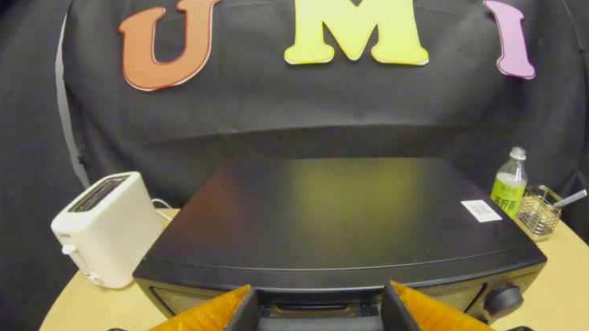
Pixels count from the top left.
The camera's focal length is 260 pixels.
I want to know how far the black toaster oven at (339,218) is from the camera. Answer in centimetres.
20.7 centimetres
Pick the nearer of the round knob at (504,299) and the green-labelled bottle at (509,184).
the round knob
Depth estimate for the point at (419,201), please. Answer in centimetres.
21.8 centimetres
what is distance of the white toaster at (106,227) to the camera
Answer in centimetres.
31.5 centimetres
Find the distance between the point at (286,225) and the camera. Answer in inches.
8.0 inches
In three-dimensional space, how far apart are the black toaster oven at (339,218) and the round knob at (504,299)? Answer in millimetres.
165 millimetres
